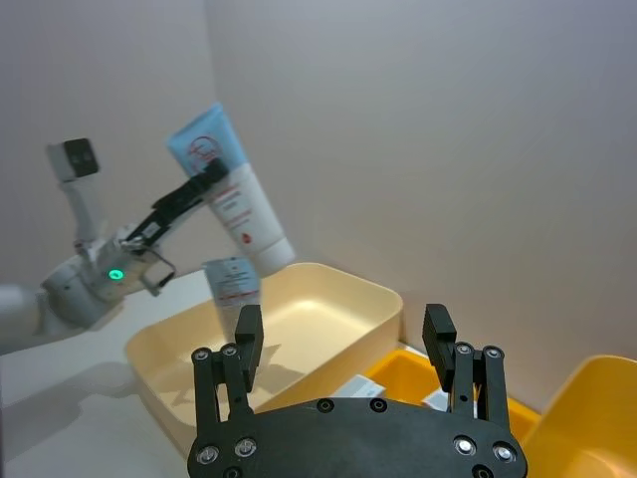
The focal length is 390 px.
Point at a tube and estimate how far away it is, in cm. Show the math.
Position in the image: (240, 204)
Opposite edges: (191, 121), (290, 262)
Span in pixels = √((290 − 191)² + (262 − 121)²) = 172 px
Physical span ≈ 17.3 cm
Distance from the camera = focal length × physical span ÷ span in pixels = 390 × 17.3 ÷ 172 = 39.2 cm
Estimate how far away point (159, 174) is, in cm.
80.6
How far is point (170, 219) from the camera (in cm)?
39.2
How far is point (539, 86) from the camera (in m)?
0.362
